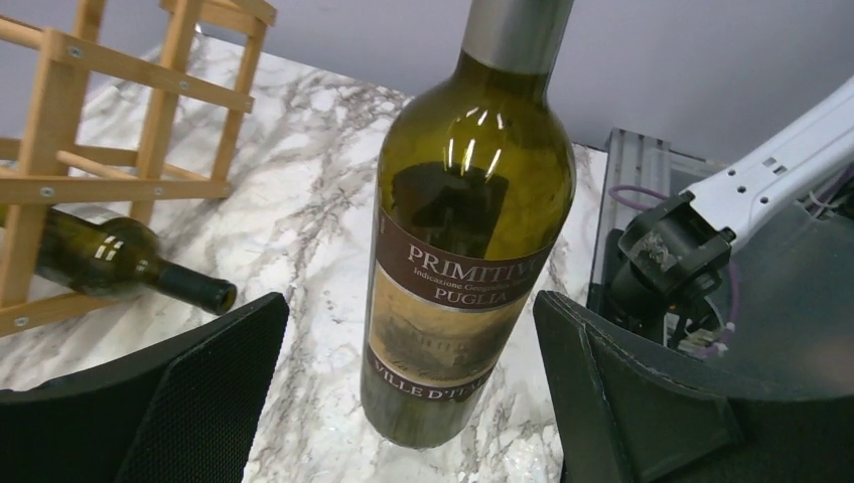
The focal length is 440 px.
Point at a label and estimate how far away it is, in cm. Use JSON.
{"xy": [449, 297], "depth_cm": 16.2}
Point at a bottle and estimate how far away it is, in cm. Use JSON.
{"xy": [475, 171], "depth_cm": 13.5}
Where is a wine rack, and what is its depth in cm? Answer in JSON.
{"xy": [36, 183], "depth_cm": 31.1}
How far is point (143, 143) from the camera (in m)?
0.42
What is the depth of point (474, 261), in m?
0.15
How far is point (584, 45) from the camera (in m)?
0.60
